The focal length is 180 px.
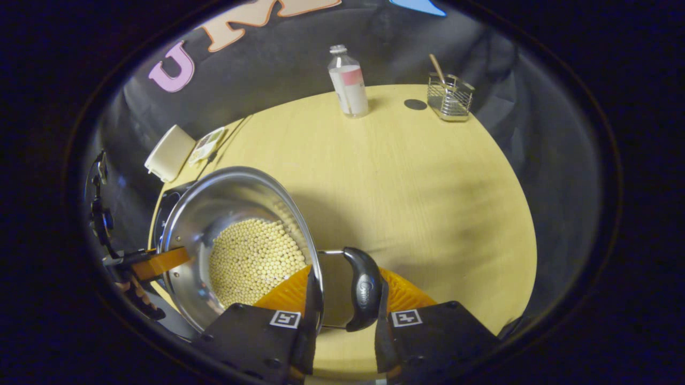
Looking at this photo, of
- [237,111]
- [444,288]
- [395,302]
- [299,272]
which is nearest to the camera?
[395,302]

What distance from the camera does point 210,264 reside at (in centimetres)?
19.7

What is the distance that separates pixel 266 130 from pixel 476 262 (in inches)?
21.60

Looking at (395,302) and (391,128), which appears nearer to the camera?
(395,302)

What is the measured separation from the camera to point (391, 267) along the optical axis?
0.20 meters

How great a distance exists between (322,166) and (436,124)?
0.26m

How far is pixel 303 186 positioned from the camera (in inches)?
11.23

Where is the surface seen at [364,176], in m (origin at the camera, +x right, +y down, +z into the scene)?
(0.034, -0.038, 0.271)

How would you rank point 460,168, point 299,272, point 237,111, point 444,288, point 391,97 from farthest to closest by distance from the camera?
point 237,111 → point 391,97 → point 460,168 → point 444,288 → point 299,272

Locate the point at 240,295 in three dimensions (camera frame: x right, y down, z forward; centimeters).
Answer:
(-14.3, 15.6, 16.9)

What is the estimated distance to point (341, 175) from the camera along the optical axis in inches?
11.04

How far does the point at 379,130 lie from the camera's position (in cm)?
31.5

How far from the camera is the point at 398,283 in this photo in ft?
0.34

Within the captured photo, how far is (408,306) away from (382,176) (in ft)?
0.72

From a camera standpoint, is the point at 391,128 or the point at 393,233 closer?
the point at 393,233

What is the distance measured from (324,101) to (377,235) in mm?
420

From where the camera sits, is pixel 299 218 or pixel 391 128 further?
pixel 391 128

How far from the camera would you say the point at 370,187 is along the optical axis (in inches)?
10.21

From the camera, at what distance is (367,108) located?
0.34 meters

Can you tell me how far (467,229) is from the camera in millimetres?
196

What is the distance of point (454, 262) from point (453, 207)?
9.0 centimetres

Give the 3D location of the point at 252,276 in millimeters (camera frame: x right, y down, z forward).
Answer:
(-121, 120, 184)

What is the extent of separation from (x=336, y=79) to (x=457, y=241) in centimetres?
37.5
